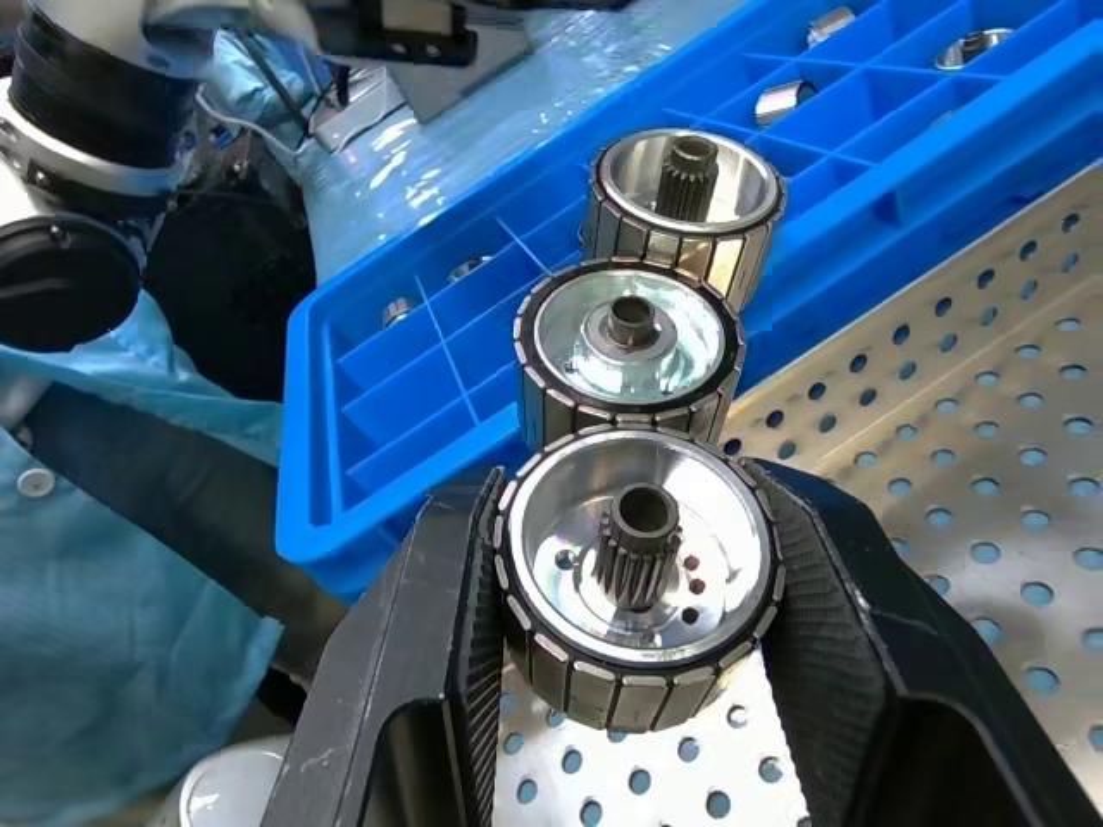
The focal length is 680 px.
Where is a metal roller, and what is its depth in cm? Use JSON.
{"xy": [631, 590], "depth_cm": 8.1}
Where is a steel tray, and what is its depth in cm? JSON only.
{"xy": [967, 481], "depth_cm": 18.1}
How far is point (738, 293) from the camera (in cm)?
12.9
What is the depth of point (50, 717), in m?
0.510
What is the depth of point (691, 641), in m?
0.079
